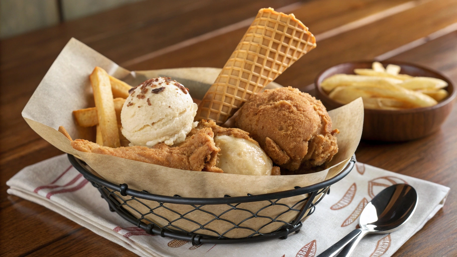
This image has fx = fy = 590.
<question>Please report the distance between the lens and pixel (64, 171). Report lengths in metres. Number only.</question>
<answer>0.533</answer>
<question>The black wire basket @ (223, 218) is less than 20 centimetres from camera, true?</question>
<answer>no</answer>
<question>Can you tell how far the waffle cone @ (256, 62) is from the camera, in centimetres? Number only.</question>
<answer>51.7</answer>
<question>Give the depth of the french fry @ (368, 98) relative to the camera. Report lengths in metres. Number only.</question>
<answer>0.569</answer>
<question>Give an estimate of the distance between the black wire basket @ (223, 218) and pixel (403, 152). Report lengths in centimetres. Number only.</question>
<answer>21.8</answer>
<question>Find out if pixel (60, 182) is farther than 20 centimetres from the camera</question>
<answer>yes</answer>
